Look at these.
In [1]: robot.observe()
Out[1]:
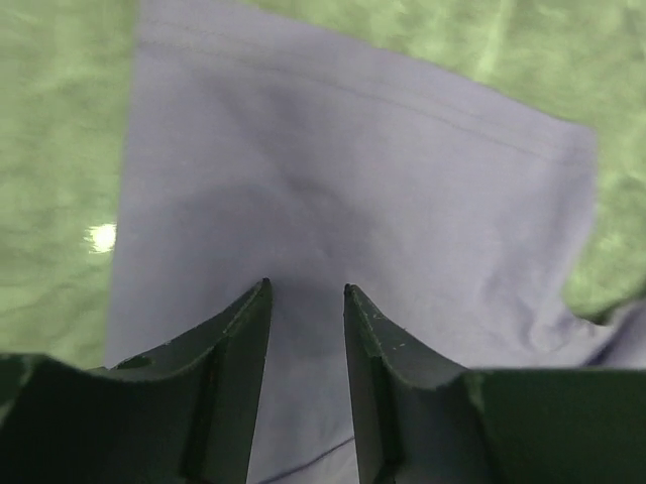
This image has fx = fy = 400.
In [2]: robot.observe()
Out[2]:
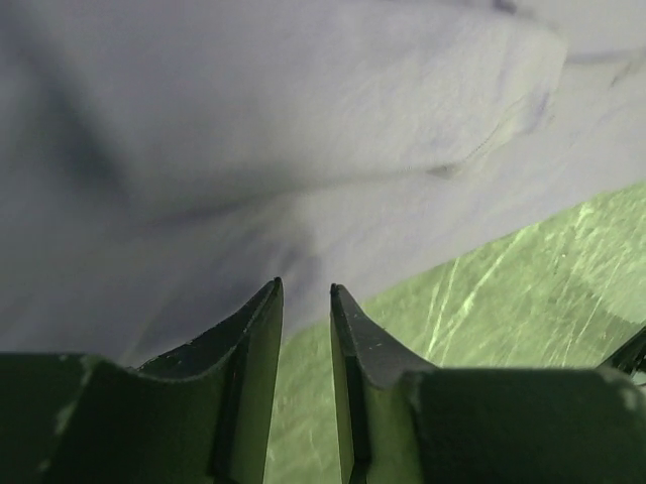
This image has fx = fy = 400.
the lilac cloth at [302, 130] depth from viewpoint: 5.8 inches.
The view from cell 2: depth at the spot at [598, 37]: 9.0 inches.
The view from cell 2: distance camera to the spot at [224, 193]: 5.6 inches.
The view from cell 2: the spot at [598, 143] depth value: 11.0 inches.
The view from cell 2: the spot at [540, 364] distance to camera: 16.0 inches.
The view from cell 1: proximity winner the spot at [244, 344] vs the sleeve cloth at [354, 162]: The spot at [244, 344].
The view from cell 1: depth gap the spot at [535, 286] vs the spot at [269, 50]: 1.8 inches.
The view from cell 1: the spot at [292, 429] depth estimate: 6.6 inches.
